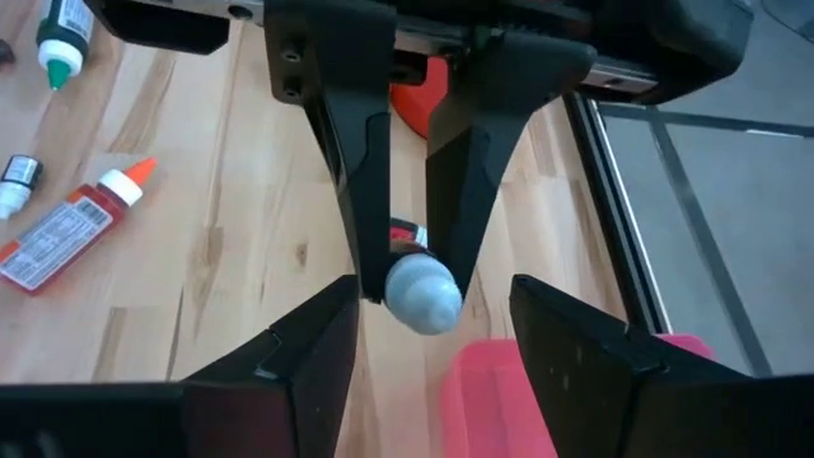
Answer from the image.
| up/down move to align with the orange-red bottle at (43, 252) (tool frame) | down: 5.2 centimeters |
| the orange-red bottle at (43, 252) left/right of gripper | left |
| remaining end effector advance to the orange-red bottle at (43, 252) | 14.4 centimeters |
